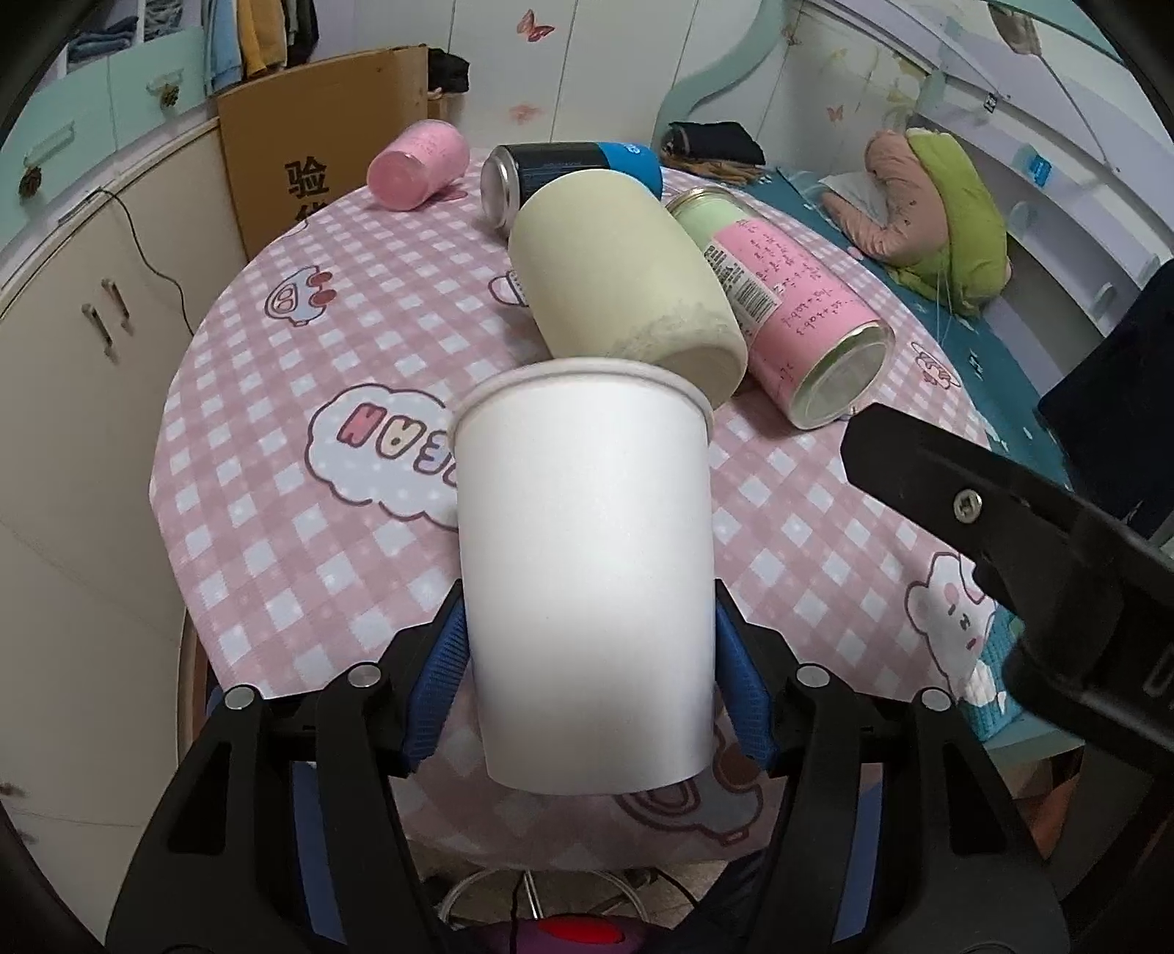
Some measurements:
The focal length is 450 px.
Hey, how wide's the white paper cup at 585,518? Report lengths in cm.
5.7 centimeters

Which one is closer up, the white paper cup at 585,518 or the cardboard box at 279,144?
the white paper cup

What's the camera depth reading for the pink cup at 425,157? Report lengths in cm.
26.0 centimeters

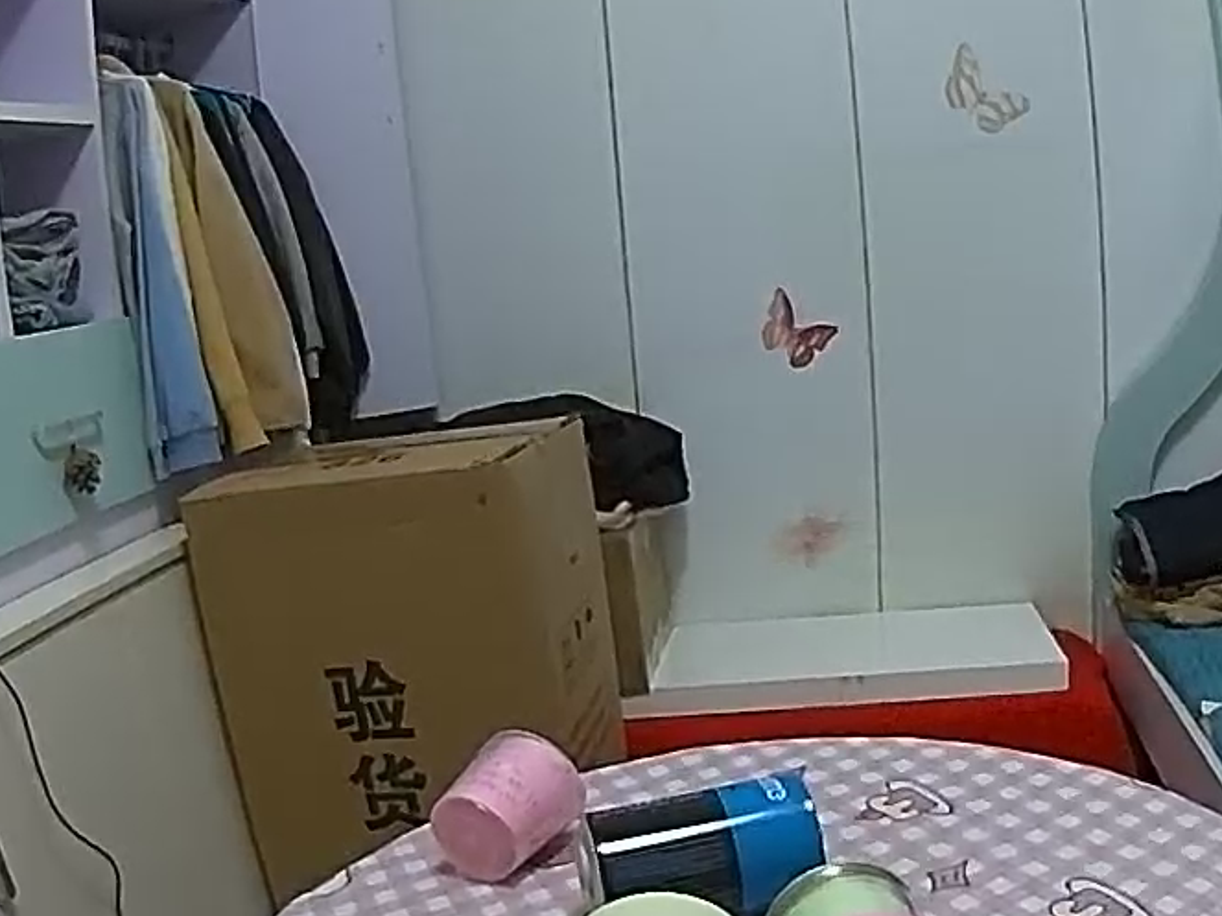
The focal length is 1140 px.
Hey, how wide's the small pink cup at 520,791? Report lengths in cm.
6.2 centimeters

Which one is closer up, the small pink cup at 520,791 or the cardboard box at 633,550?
the small pink cup

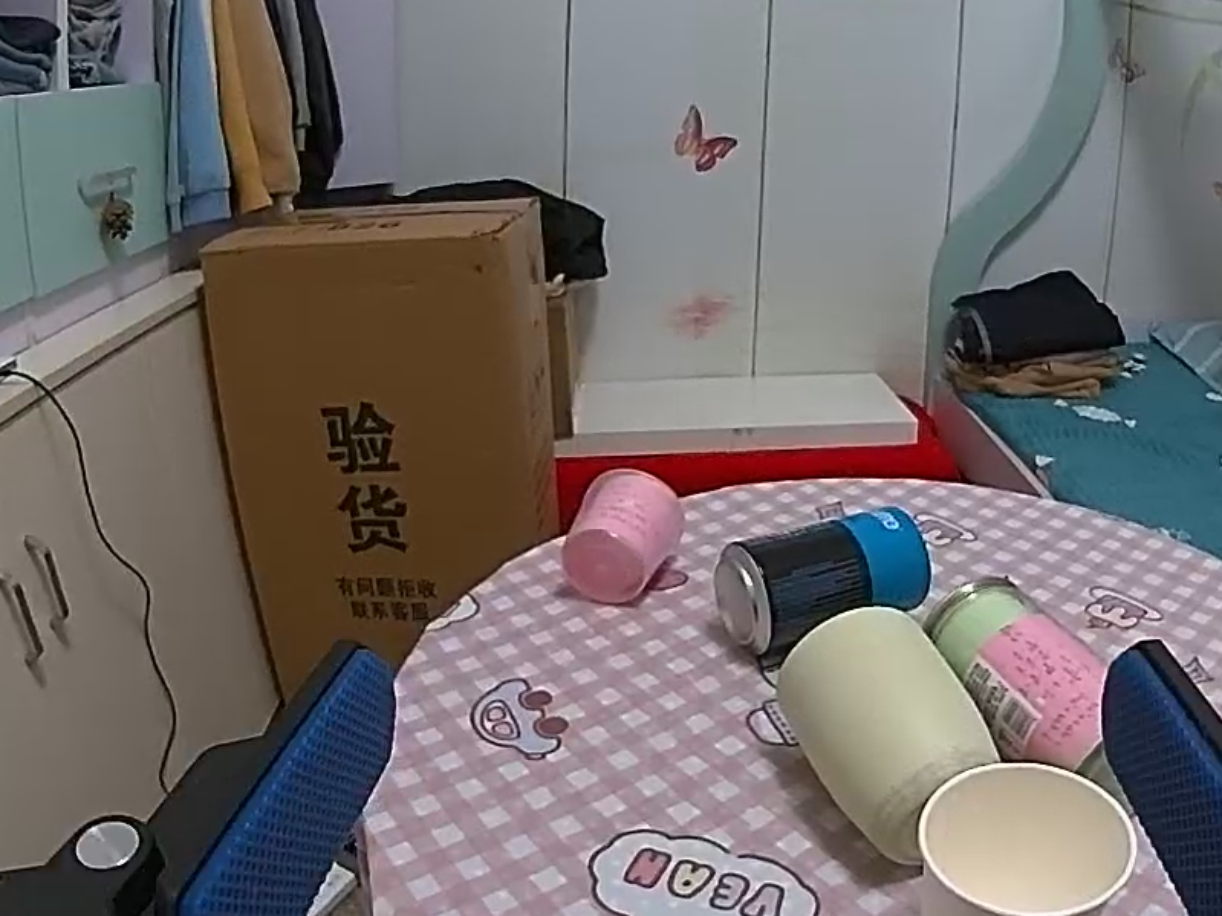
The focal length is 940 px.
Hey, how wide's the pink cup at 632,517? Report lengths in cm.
6.5 centimeters

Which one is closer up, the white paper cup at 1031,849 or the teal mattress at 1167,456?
the white paper cup

